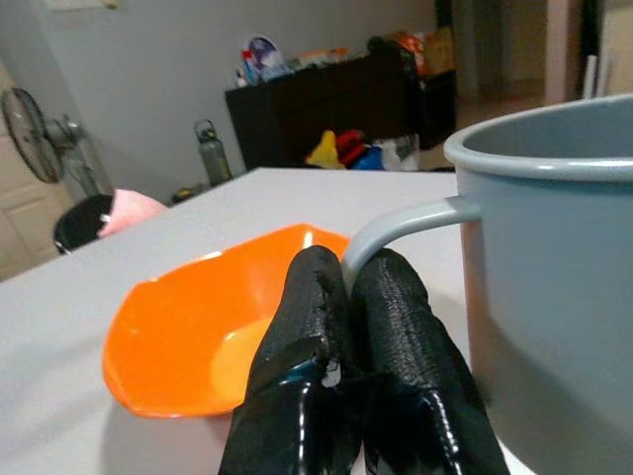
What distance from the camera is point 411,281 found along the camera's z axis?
3.13 inches

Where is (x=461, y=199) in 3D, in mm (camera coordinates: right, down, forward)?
(33, -8, 92)

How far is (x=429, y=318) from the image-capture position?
0.069 meters

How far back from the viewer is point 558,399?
8.3 centimetres

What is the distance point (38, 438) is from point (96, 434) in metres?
0.044

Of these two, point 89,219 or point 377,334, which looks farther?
point 89,219

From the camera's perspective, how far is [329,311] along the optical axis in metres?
0.066

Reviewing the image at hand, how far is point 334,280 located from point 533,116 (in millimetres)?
89

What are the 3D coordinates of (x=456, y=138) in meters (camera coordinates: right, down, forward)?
(0.037, -0.026, 0.108)

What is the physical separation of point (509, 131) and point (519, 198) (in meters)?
0.056

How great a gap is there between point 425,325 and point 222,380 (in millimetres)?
238

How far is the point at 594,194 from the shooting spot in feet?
0.220

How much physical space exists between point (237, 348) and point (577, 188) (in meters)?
0.269

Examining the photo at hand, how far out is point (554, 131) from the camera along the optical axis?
0.408 feet

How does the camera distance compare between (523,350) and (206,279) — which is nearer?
(523,350)

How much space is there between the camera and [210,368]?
0.283 meters

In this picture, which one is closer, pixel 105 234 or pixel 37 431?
pixel 37 431

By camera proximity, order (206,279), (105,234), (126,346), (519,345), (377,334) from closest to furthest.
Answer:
(377,334) → (519,345) → (126,346) → (206,279) → (105,234)

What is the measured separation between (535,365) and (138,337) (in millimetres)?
251

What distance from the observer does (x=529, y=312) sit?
8.2 cm

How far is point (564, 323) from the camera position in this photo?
0.255ft

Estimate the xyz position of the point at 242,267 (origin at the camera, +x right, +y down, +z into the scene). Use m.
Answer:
(-0.064, 0.029, 0.339)

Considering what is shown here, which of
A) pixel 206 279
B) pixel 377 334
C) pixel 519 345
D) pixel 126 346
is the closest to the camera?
pixel 377 334
